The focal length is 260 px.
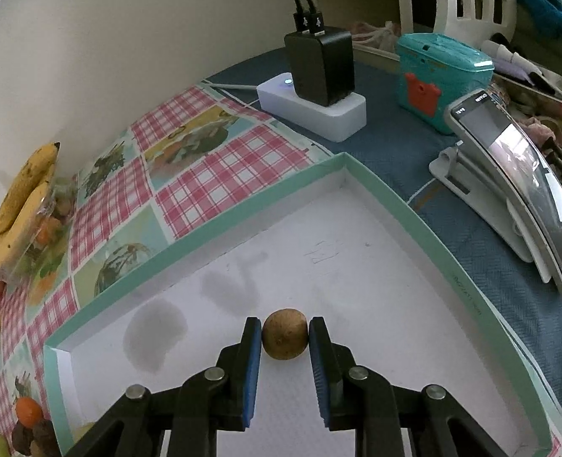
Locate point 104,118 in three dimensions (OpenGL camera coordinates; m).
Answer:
(-0.286, 0.190, -0.324)

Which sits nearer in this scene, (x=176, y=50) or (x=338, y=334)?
(x=338, y=334)

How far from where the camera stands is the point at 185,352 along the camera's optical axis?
140 millimetres

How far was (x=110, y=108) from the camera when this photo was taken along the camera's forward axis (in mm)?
320

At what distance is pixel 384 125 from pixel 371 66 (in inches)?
6.37

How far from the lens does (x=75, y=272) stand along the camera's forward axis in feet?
0.648

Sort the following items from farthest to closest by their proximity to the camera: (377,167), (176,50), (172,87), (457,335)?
(172,87) > (176,50) > (377,167) > (457,335)

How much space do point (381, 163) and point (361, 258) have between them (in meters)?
0.090

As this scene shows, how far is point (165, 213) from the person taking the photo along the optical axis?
0.203 meters

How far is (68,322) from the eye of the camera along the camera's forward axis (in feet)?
0.465

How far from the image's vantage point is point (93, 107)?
30.2 cm

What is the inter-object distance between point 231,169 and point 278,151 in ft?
0.135

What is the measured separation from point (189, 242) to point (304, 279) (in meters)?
0.075

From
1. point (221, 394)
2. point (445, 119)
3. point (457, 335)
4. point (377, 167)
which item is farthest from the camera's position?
point (377, 167)

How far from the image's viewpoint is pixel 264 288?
15.3 centimetres

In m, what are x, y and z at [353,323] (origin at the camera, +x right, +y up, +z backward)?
(0.040, -0.051, -0.130)

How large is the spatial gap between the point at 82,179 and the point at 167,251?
12.20 inches

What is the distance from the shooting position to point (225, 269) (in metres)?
0.166

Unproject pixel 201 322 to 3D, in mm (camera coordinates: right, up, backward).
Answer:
(-50, -58, -149)

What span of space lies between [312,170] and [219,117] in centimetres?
18.3

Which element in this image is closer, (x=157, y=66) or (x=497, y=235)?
(x=497, y=235)

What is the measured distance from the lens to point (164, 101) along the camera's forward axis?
0.361 metres

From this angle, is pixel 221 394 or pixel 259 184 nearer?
pixel 221 394
